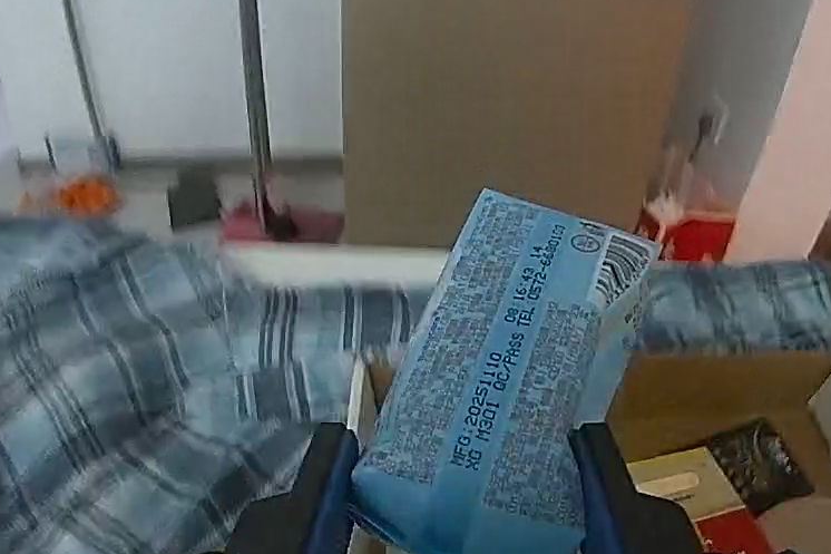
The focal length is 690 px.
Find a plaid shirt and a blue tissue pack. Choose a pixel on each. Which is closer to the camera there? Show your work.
Plaid shirt: at (119, 395), depth ≈ 27.8 cm
Blue tissue pack: at (466, 475), depth ≈ 11.1 cm
Compare the depths: 11.1 < 27.8
Closer to the camera: blue tissue pack
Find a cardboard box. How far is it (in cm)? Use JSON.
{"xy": [671, 405], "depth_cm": 31.4}
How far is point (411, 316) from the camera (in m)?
0.357
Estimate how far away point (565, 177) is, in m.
1.139
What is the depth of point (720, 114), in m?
1.380
